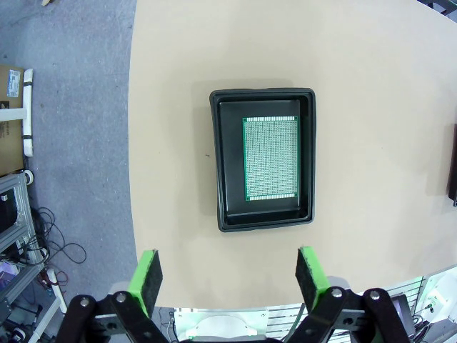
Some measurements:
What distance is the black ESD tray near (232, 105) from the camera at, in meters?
approximately 0.337 m
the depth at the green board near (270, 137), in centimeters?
approximately 35.2 cm
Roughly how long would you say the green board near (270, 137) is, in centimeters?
approximately 11.9 cm
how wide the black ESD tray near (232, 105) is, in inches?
approximately 5.2 in
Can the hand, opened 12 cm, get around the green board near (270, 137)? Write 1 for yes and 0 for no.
1
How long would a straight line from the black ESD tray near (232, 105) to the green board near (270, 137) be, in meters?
approximately 0.069 m
